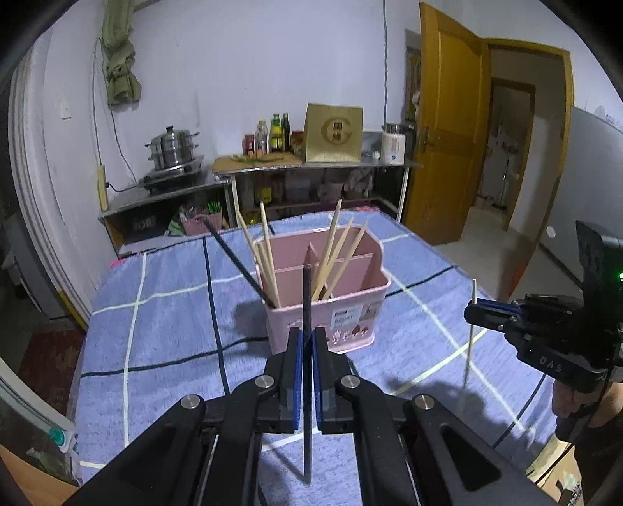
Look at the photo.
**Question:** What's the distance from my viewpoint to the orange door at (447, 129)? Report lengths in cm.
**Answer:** 122.1 cm

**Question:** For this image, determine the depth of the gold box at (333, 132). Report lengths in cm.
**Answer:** 103.7 cm

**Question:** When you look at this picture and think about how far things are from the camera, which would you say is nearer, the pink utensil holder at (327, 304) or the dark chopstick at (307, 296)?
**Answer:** the dark chopstick

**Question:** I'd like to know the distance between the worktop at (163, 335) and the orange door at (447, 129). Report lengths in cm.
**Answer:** 184.7 cm

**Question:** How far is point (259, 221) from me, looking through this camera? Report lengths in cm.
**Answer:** 158.2 cm

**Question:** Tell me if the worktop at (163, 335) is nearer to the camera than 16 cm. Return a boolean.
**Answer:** false

